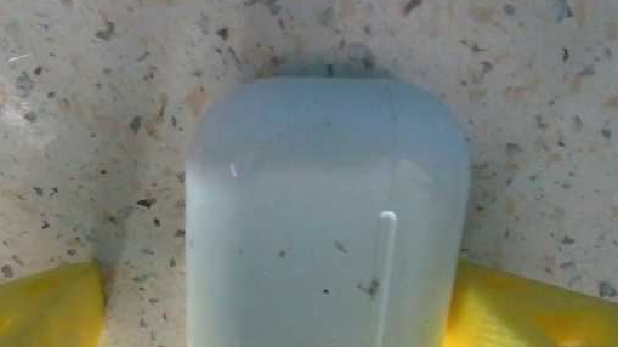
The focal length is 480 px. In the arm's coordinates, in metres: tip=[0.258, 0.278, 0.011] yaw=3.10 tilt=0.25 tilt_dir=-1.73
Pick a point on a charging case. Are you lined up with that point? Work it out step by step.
Charging case: at (328, 185)
Spot straight below the gripper: (262, 284)
Error right in the picture: about 0.009 m
Error up in the picture: about 0.028 m
Picture right, in the arm's axes = (cos(yaw), sin(yaw)) = (cos(3.10), sin(3.10)) = (-0.999, 0.042)
Picture up, in the arm's axes = (-sin(yaw), cos(yaw)) = (-0.042, -0.999)
Move = error right * picture right + error up * picture up = 0.009 * (-0.999, 0.042) + 0.028 * (-0.042, -0.999) = (-0.010, -0.028) m
New position = tip + move = (0.258, 0.278) + (-0.010, -0.028) = (0.248, 0.250) m
Length of the move = sqrt((-0.010)^2 + (-0.028)^2) = 0.030 m
Lined up (within 0.02 m)? 0.030 >= 0.02, so no
